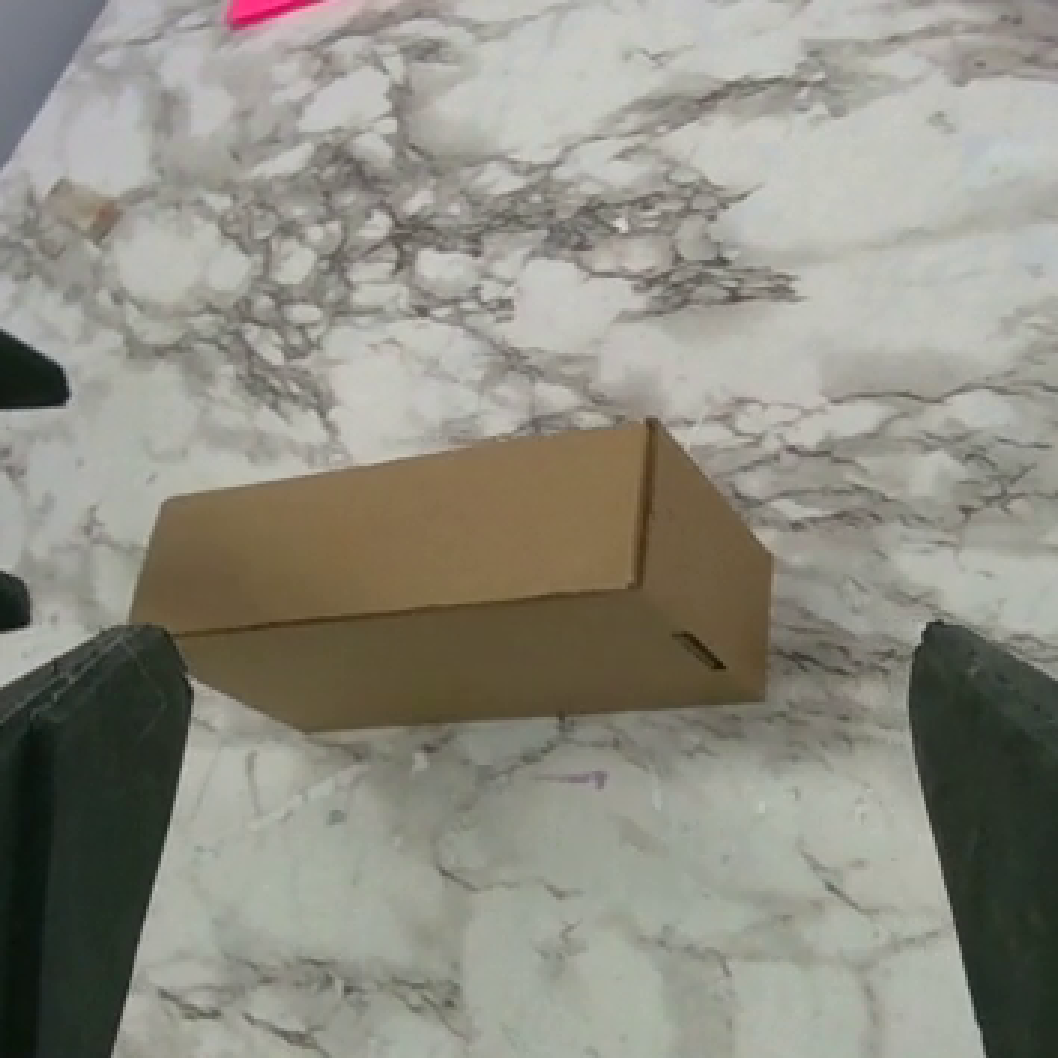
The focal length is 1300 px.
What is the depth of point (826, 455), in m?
0.43
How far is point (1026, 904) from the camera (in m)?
0.11
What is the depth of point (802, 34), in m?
0.52
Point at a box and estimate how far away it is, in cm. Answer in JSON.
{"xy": [521, 575], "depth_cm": 34.5}
